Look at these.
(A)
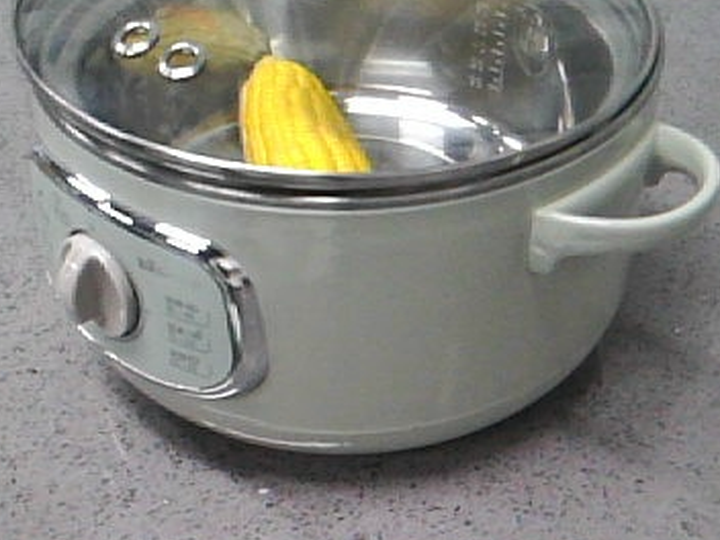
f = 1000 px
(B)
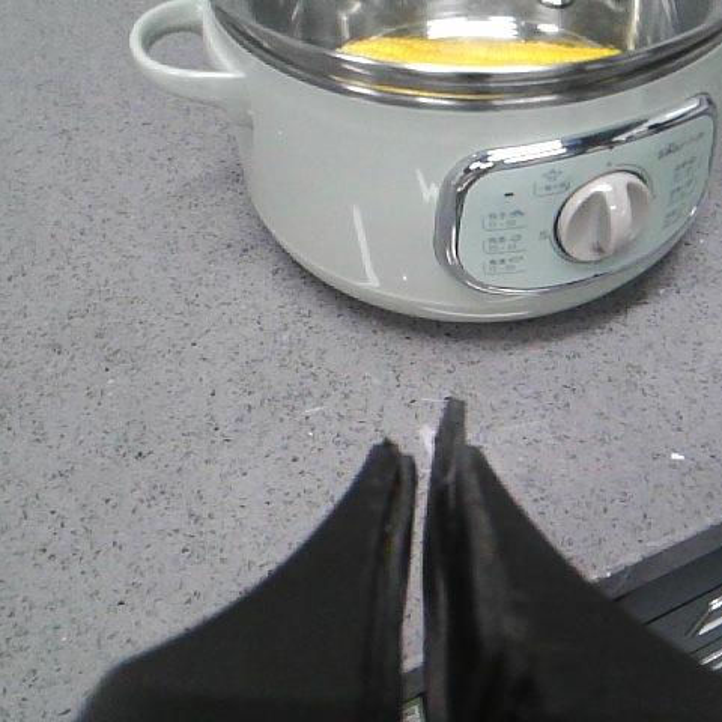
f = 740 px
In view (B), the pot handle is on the left.
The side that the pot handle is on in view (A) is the right.
